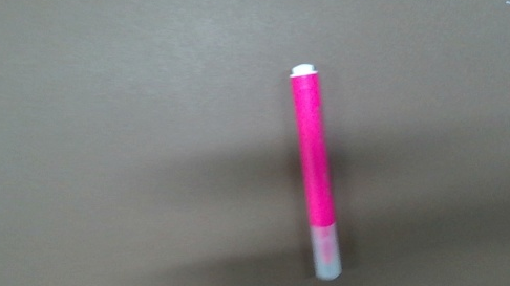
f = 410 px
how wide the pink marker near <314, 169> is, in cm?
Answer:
about 1.6 centimetres
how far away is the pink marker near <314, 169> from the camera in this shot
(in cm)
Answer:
about 24.5 centimetres
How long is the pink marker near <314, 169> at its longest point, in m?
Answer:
about 0.138 metres
